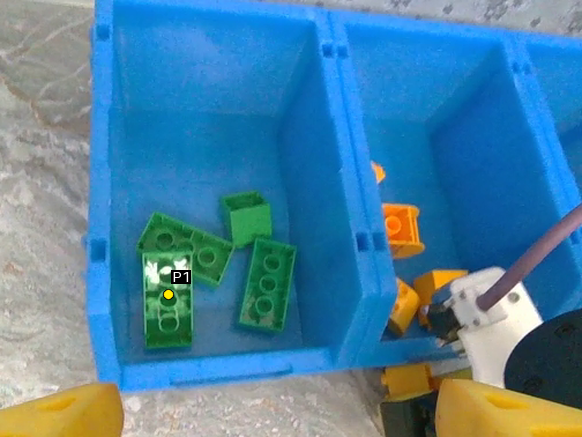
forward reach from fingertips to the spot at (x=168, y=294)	18.5 cm
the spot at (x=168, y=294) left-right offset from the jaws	7.2 cm to the left
